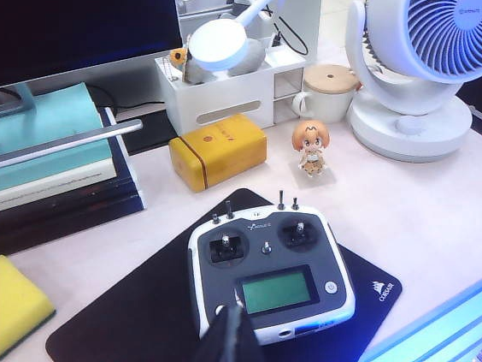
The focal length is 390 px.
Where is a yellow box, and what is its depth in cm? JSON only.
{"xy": [217, 151], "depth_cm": 58.4}
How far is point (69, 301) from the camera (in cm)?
45.9
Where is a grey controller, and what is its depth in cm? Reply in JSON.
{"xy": [268, 269], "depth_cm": 43.1}
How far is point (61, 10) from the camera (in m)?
0.474
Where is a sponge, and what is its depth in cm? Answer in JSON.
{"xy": [15, 305], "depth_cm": 42.0}
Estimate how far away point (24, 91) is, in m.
0.562
